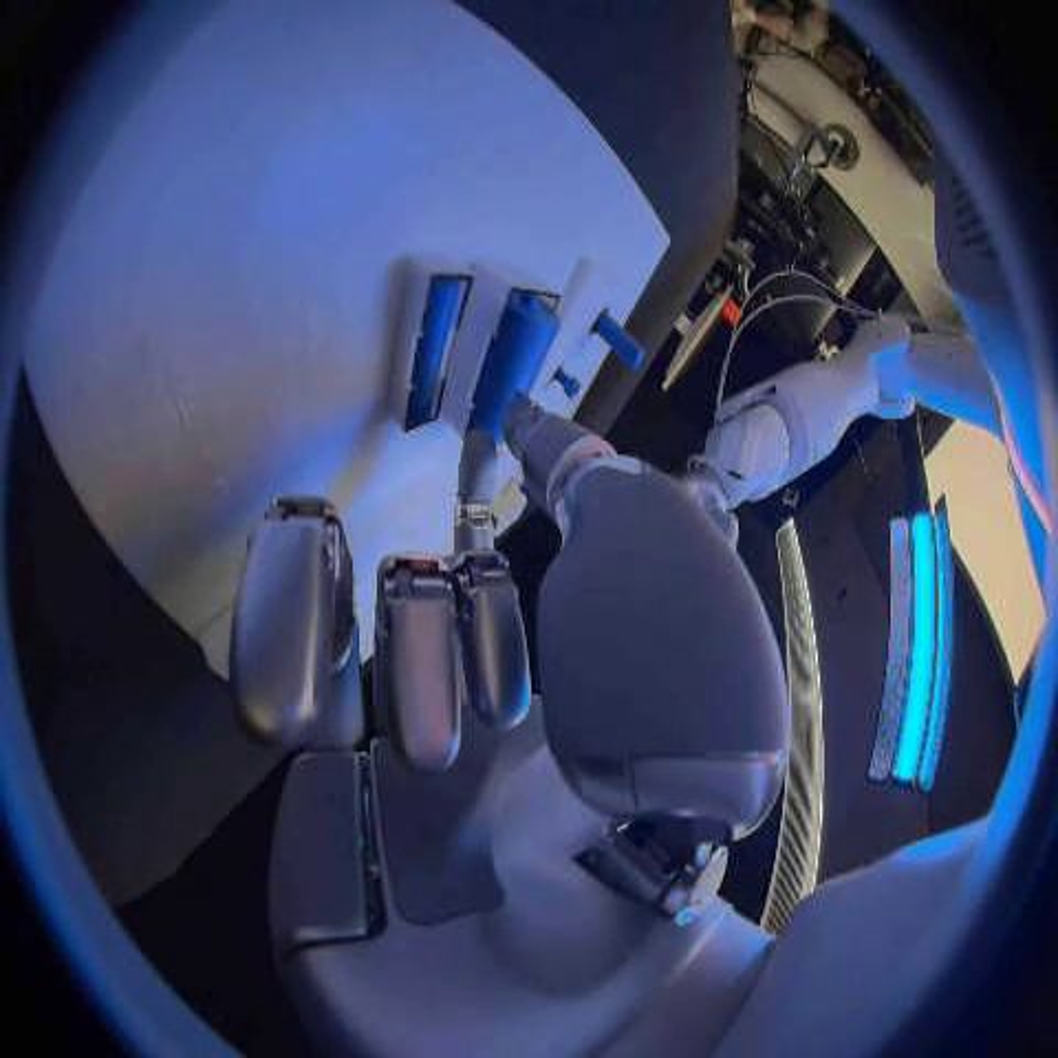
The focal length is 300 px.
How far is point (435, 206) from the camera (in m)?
0.072
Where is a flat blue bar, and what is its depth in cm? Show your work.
Position in the image: (435, 351)
Edges: (414, 428), (453, 274)
Size in the image = √((453 − 414)² + (428 − 274)²) = 159 px
Physical size ≈ 5.6 cm
Distance from the camera = focal length × physical size ÷ size in the image = 300 × 5.6 ÷ 159 = 10.6 cm
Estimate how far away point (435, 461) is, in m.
0.178
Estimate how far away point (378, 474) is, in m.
0.140
